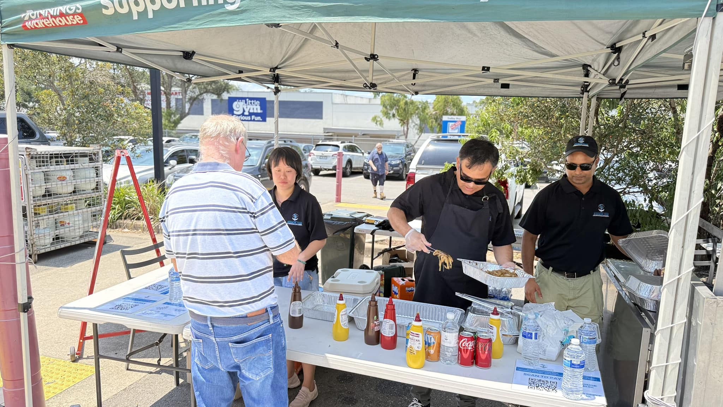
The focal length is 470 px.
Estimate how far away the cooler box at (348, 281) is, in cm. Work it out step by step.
Edge pixels: (325, 281), (380, 285)
True span ~ 37.0 cm
Apparent span = sqrt((380 - 325)**2 + (285 - 281)**2) = 55 px
Distance = focal length * true span / apparent span = 470 * 37.0 / 55 = 316.2 cm
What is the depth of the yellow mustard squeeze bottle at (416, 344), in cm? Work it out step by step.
Edge pixels: (416, 314), (416, 369)
True span ~ 27.0 cm
Apparent span = 369 - 314 = 55 px
Distance = focal length * true span / apparent span = 470 * 27.0 / 55 = 230.7 cm
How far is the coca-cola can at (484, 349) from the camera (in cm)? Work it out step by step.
Edge pixels: (484, 331), (483, 368)
True span ~ 18.4 cm
Apparent span = sqrt((484 - 483)**2 + (368 - 331)**2) = 37 px
Distance = focal length * true span / apparent span = 470 * 18.4 / 37 = 233.7 cm
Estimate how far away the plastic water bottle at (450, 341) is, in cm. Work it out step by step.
Edge pixels: (450, 312), (448, 364)
True span ~ 26.5 cm
Apparent span = sqrt((450 - 448)**2 + (364 - 312)**2) = 52 px
Distance = focal length * true span / apparent span = 470 * 26.5 / 52 = 239.5 cm
